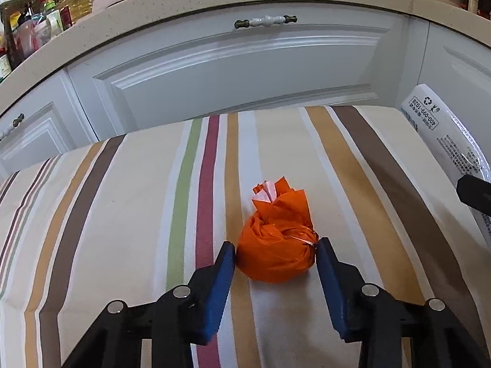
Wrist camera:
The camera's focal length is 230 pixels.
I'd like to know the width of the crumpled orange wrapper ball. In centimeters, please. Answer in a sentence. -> I'd say 3.9 cm.
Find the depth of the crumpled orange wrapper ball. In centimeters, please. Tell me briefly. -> Depth: 11.0 cm.
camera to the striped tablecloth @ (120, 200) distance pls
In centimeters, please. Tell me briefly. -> Roughly 17.0 cm.
